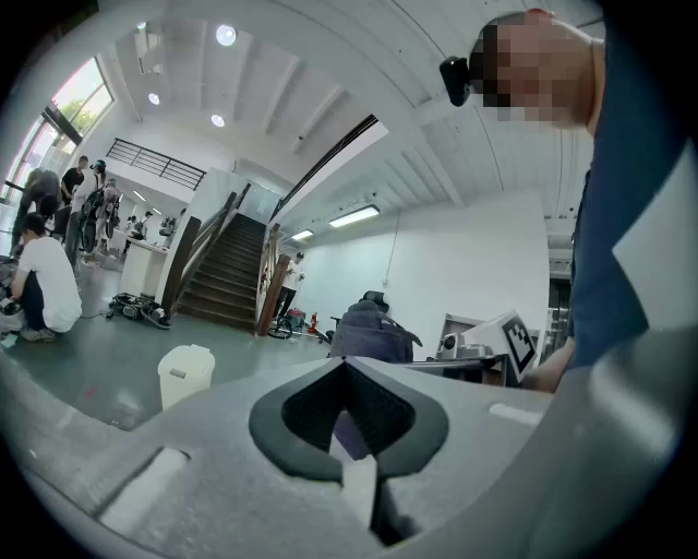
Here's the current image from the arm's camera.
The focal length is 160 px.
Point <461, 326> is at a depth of 136.2 cm.
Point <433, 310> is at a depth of 169.2 cm.
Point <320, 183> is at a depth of 219.6 cm.
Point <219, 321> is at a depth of 197.7 cm.
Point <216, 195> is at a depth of 236.1 cm.
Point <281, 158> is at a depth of 557.7 cm.
